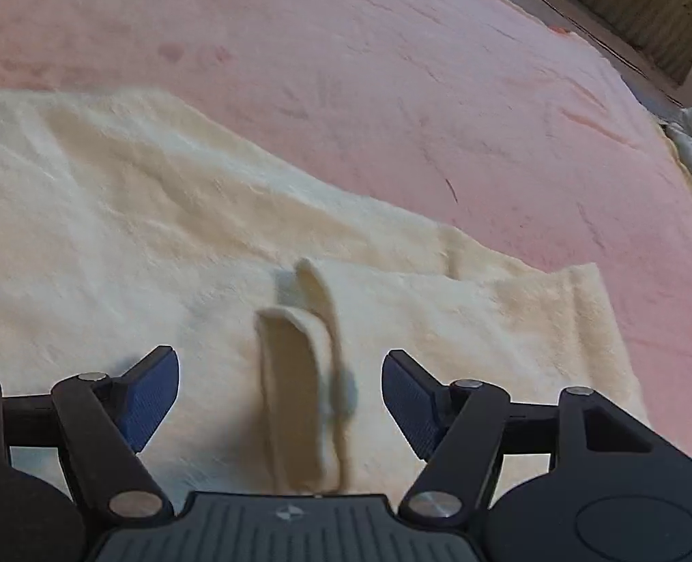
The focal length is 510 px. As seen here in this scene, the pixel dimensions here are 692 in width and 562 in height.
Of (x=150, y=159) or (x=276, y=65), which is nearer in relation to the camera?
(x=150, y=159)

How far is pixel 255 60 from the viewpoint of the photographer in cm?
28.8

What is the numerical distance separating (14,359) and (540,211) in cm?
36.1

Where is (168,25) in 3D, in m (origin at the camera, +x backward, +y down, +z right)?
(-0.265, -0.153, -0.104)

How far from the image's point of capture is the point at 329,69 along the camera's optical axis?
323 mm

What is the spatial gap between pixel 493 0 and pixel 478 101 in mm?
351

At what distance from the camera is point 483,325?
22.3cm

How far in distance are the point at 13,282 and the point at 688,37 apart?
7.913 feet

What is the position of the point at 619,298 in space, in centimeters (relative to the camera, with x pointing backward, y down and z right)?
(-37.4, 1.8, 22.4)

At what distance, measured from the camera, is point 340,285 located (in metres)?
0.188

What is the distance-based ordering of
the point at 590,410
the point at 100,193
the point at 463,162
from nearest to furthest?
the point at 590,410, the point at 100,193, the point at 463,162

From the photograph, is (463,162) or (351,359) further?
(463,162)

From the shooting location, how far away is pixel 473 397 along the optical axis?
0.328ft

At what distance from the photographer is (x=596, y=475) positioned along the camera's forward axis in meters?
0.068

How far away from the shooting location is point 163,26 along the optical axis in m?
0.262

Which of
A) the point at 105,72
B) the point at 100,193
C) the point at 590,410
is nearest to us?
the point at 590,410

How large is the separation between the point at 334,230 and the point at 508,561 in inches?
7.67

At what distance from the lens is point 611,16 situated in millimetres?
1538

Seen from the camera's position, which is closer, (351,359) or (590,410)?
(590,410)

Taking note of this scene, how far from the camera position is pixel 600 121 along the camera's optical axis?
0.579 m

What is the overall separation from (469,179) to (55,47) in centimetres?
27.2

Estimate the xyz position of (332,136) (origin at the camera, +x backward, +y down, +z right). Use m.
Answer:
(-0.286, -0.083, -0.007)
